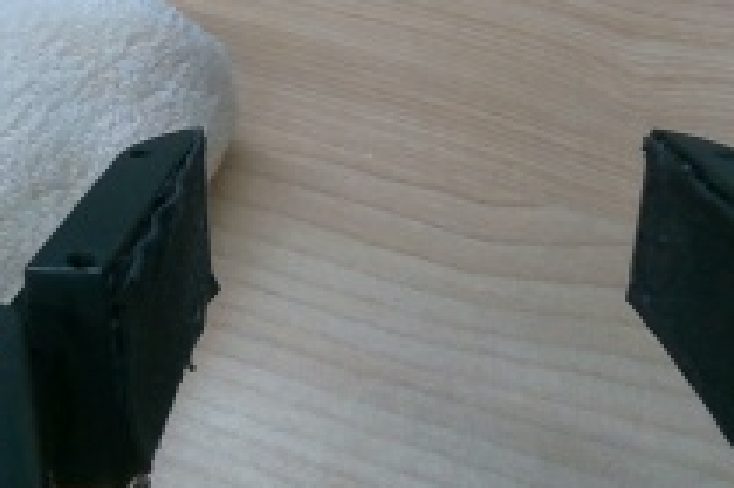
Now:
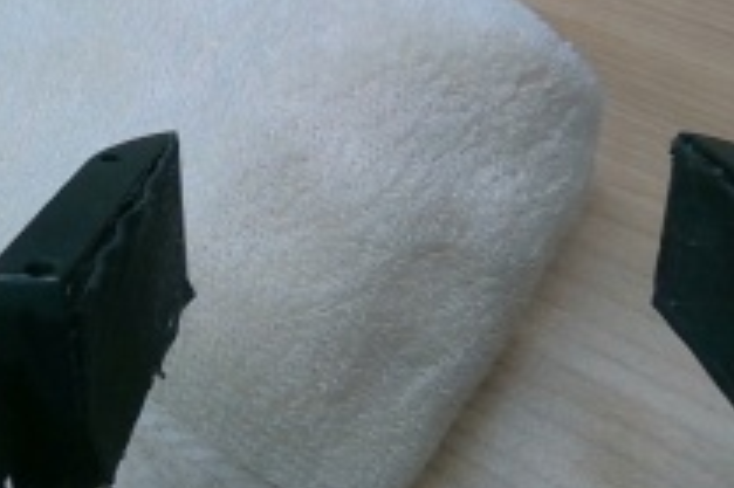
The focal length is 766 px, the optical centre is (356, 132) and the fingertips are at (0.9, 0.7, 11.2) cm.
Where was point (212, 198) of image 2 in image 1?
out of view
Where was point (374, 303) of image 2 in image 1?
out of view
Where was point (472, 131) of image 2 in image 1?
[88, 85]
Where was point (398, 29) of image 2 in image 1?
[19, 4]
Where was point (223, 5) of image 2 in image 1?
out of view
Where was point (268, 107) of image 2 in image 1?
out of view
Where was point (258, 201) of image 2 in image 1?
out of view
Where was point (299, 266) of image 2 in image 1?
out of view
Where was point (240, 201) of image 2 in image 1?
out of view
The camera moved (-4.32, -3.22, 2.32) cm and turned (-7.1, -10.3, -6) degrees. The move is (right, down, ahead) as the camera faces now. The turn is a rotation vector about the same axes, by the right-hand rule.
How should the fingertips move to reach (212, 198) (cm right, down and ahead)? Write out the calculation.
Same point in image 1: out of view, so can't triangulate
Estimated depth ≈ 12.8 cm
Right of the camera = (x - centre x) * depth / focal length = (212 - 356) * 12.8 / 766 = -2.4 cm
Down from the camera = (y - centre y) * depth / focal length = (198 - 132) * 12.8 / 766 = 1.1 cm
Offset = (right, down, depth) - fingertips = (-2.4, 1.1, 12.8) - (0.9, 0.7, 11.2) = (-3.3, 0.4, 1.6) cm
Between the fingers? maybe
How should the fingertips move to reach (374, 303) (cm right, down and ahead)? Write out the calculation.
Same point in image 1: out of view, so can't triangulate
Estimated depth ≈ 12.1 cm
Right of the camera = (x - centre x) * depth / focal length = (374 - 356) * 12.1 / 766 = 0.3 cm
Down from the camera = (y - centre y) * depth / focal length = (303 - 132) * 12.1 / 766 = 2.7 cm
Offset = (right, down, depth) - fingertips = (0.3, 2.7, 12.1) - (0.9, 0.7, 11.2) = (-0.6, 2.0, 0.9) cm
Between the fingers? no
